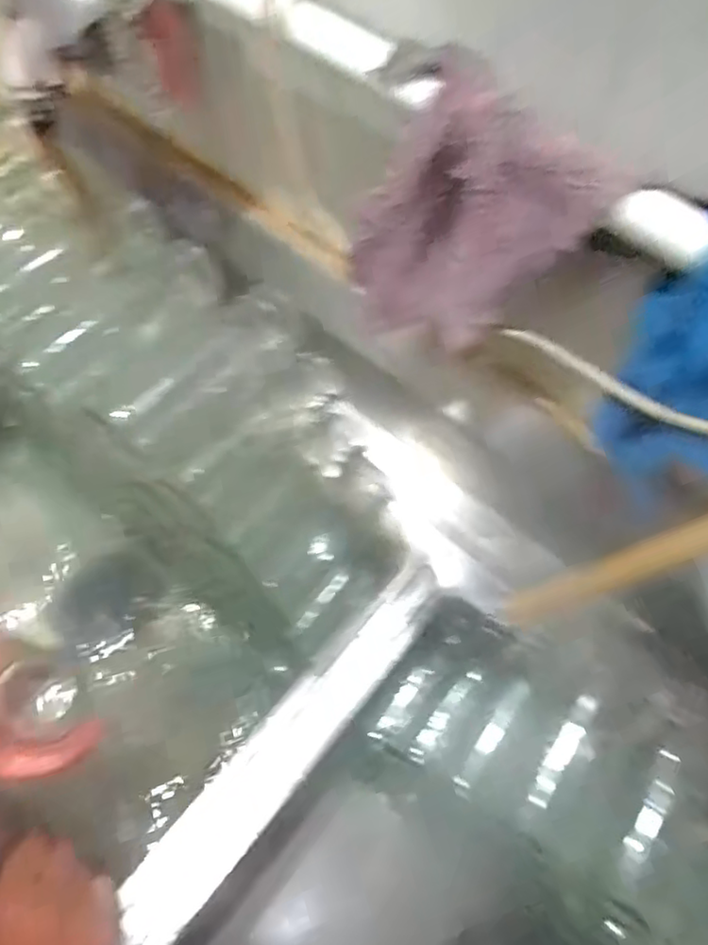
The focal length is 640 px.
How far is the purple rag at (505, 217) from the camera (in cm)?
37.7
